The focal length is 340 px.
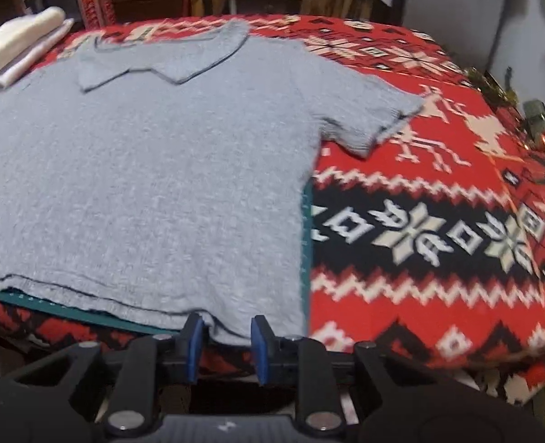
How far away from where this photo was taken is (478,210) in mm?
261

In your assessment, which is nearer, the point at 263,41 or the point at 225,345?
the point at 225,345

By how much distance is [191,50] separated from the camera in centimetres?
42.1

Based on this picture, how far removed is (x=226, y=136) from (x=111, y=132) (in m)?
0.121

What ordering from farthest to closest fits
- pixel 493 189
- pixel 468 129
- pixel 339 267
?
pixel 468 129 > pixel 493 189 > pixel 339 267

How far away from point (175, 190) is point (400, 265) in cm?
17.7

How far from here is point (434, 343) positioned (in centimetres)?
18.9

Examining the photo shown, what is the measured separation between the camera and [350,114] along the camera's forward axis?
0.323 metres

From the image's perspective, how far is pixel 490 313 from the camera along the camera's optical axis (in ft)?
0.659

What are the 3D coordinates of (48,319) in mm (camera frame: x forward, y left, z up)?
(189, 155, -68)

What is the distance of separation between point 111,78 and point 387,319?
1.391 feet

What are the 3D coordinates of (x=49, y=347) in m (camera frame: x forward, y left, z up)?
(0.194, 0.161, -0.092)

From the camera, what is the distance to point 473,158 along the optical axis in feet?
1.005

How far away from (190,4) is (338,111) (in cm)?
181.9

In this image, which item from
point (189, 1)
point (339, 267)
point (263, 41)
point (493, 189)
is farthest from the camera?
point (189, 1)

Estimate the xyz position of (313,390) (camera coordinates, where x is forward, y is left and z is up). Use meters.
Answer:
(0.068, -0.010, -0.037)

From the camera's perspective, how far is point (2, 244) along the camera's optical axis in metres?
0.213

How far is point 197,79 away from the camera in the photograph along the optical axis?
374 mm

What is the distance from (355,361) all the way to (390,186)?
211 mm

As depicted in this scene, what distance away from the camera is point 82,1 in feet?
5.690

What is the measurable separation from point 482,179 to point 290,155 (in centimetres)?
19.6

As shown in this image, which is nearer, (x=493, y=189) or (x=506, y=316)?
(x=506, y=316)
